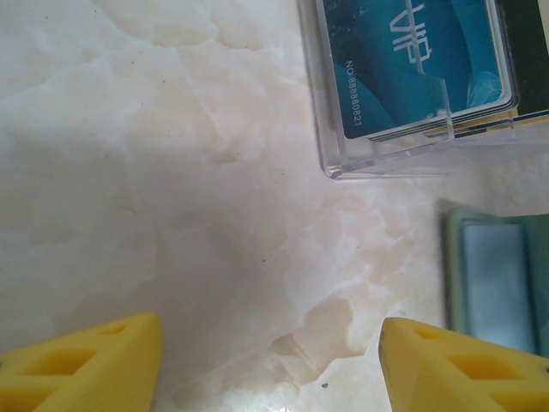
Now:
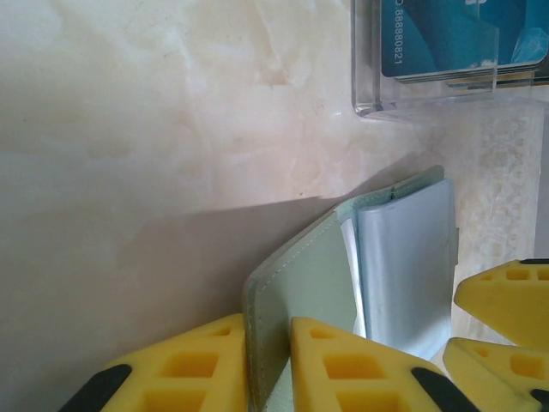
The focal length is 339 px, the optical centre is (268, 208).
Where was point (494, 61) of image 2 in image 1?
[447, 109]
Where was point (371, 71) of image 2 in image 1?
[336, 135]
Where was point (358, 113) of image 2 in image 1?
[330, 176]
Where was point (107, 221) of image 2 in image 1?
[47, 297]
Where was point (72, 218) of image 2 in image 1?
[13, 296]
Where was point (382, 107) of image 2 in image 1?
[352, 167]
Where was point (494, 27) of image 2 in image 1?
[440, 78]
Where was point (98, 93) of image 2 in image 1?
[42, 193]
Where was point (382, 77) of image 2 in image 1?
[346, 140]
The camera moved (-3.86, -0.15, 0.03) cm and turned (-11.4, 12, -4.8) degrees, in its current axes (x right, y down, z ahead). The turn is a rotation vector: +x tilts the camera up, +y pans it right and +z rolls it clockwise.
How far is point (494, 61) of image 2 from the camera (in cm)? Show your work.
Match in image 1: (447, 109)
Lens distortion: small
Without the rotation = (447, 109) rotated by (11.4, -12, 4.8) degrees = (384, 56)
Parallax in x = 384 - 494 = -110 px
Pixels from centre = 384 - 268 = 116 px
Depth = (focal length × move right - pixels from centre × move ahead) / parallax = (339 × (-3.86) - 116 × 0.03) / (-110) = (-1308.54 - 3.48) / (-110) = -1312.02 / (-110) = 11.9 cm
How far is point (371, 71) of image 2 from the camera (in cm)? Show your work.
Match in image 1: (336, 135)
Lens distortion: small
Without the rotation = (336, 135) rotated by (11.4, -12, 4.8) degrees = (275, 66)
Parallax in x = 275 - 371 = -96 px
Pixels from centre = 275 - 268 = 7 px
Depth = (focal length × move right - pixels from centre × move ahead) / parallax = (339 × (-3.86) - 7 × 0.03) / (-96) = (-1308.54 - 0.21) / (-96) = -1308.75 / (-96) = 13.6 cm
